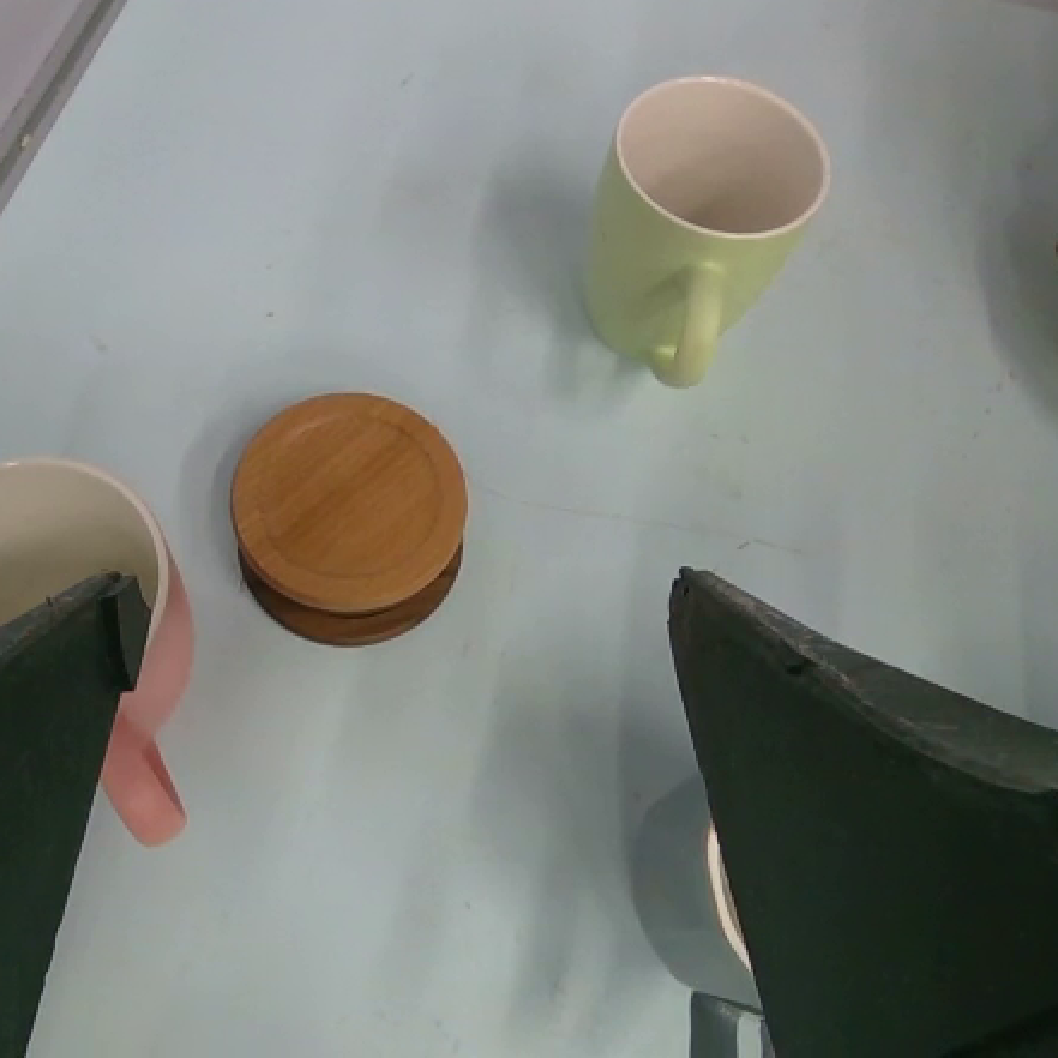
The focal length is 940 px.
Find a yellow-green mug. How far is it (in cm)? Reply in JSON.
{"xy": [713, 188], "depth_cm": 39.1}
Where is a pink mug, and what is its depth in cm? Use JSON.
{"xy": [8, 536], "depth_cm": 29.5}
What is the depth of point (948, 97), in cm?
51.0
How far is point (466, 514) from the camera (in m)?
0.359
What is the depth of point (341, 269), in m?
0.443
